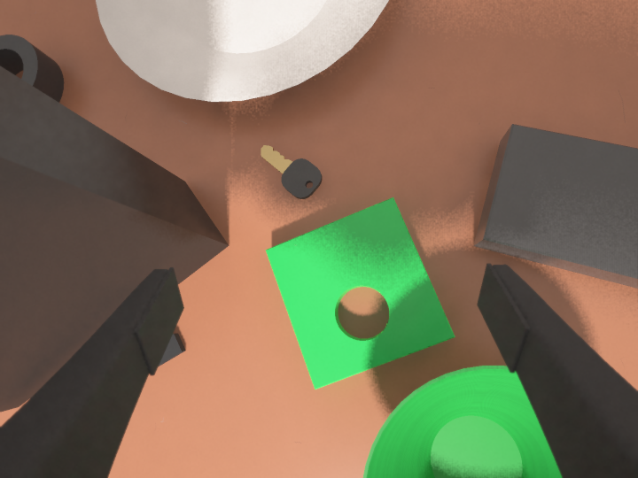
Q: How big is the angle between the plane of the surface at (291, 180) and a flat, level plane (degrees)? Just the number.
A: 0
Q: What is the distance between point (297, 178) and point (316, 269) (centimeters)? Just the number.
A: 5.0
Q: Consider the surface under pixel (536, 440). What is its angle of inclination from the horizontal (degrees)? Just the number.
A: 60
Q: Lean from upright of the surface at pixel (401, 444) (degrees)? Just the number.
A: 30
